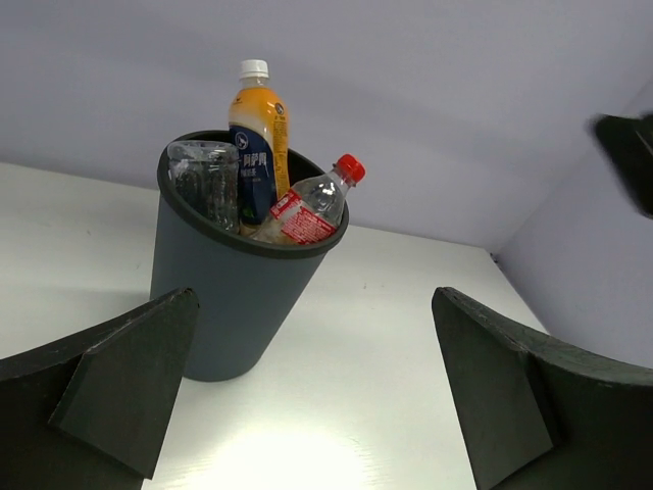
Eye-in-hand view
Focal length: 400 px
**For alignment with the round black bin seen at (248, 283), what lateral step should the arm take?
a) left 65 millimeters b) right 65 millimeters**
a)

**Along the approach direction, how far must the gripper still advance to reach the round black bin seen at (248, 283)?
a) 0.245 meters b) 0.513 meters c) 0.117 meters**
c)

